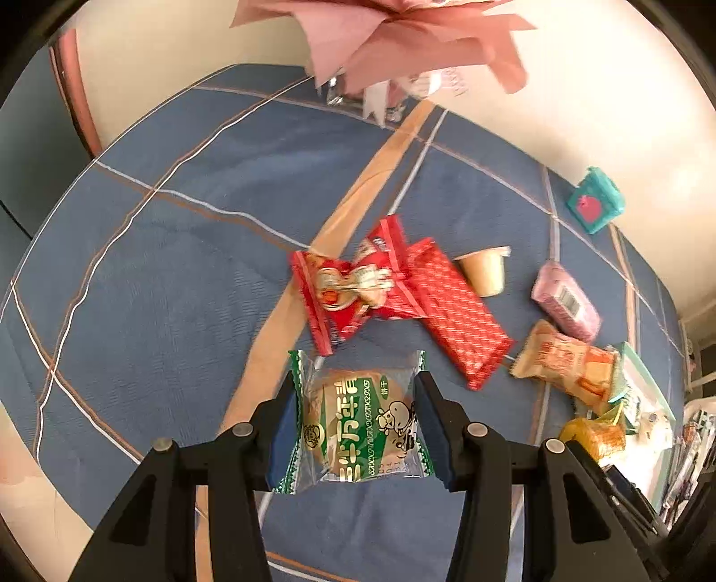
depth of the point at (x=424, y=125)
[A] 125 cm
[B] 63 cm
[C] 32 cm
C

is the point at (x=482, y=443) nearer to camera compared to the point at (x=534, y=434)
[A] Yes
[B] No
A

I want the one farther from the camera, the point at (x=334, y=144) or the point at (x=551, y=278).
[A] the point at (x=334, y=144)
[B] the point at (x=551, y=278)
A

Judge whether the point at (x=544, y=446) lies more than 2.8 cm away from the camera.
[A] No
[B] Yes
B

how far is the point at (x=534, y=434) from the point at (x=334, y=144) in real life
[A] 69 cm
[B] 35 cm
B

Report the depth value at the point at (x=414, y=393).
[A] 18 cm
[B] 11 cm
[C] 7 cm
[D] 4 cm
B

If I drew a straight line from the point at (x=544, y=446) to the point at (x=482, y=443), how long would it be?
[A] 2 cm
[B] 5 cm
A

